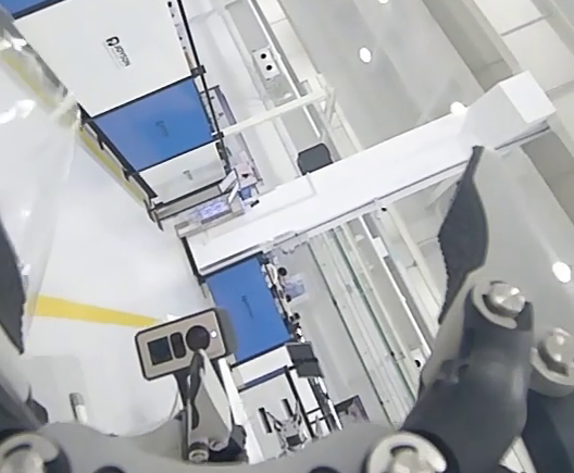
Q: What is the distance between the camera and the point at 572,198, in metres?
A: approx. 8.22 m
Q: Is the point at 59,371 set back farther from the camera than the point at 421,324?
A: no
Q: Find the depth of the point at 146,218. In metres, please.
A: approx. 5.97 m
